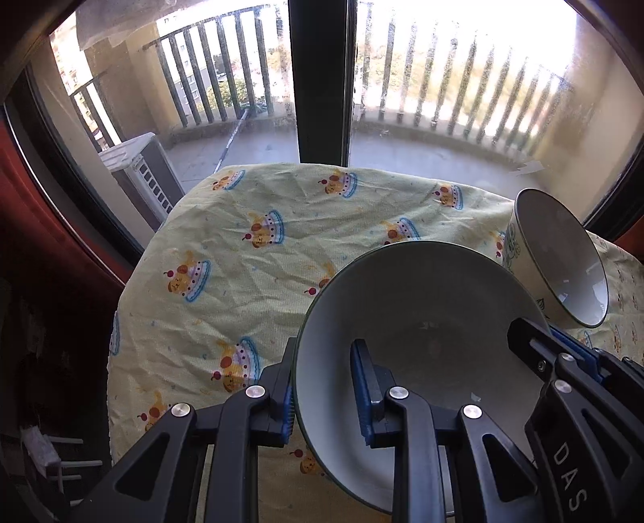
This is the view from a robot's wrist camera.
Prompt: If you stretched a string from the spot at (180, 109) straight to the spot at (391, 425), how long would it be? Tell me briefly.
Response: Just about 2.435 m.

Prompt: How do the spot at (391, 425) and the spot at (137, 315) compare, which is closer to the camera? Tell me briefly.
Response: The spot at (391, 425) is closer.

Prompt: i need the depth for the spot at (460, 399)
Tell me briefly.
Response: The depth is 0.119 m.

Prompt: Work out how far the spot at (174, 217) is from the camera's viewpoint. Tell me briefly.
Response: Close to 0.197 m.

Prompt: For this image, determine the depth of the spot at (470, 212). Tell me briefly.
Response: The depth is 0.215 m.

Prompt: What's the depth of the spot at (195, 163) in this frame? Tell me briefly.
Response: 1.415 m, roughly.

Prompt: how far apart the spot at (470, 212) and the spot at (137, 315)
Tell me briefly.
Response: Approximately 0.316 m.

